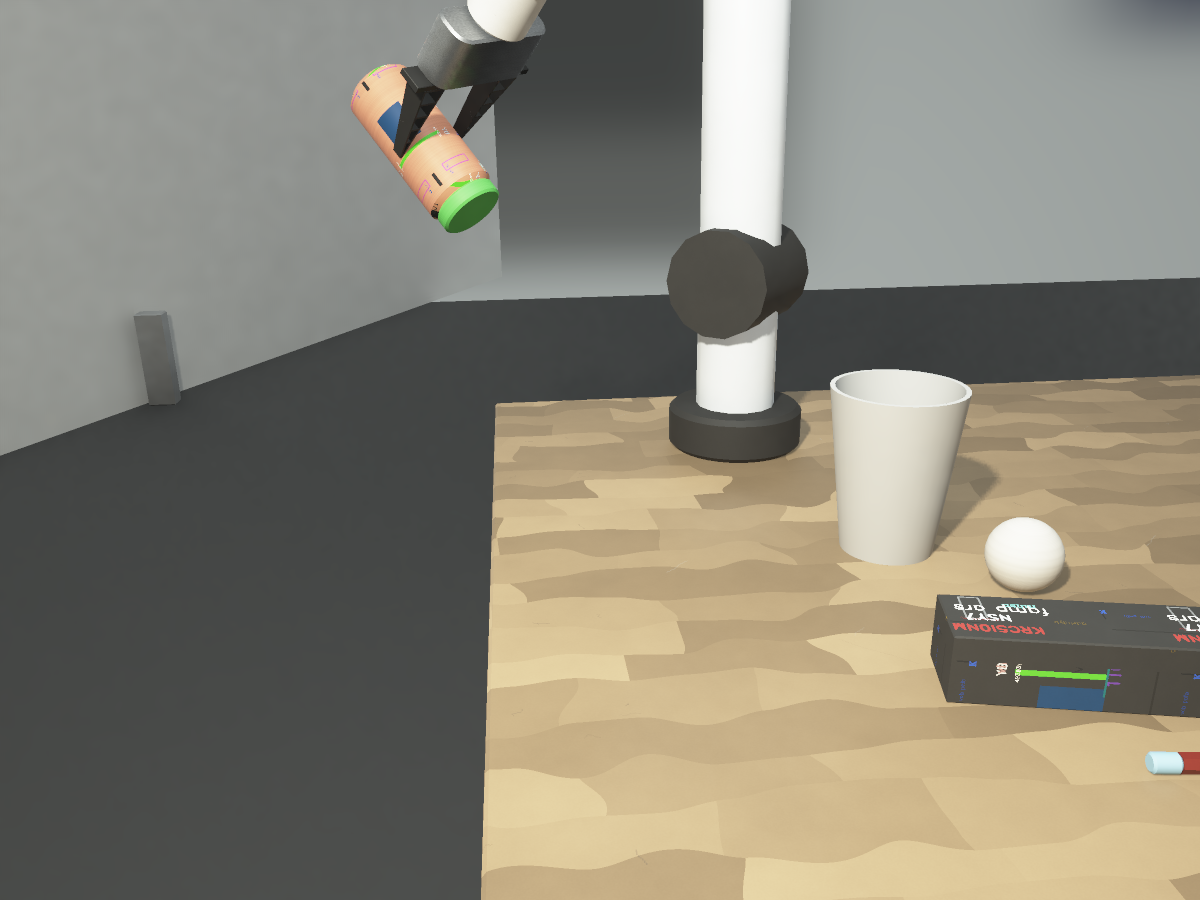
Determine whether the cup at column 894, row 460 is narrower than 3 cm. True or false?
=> False.
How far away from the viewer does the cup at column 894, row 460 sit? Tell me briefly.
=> Looks like 56.8 cm.
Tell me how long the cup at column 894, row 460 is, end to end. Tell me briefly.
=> Looks like 12.5 cm.
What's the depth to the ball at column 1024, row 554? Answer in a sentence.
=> Its depth is about 54.3 cm.
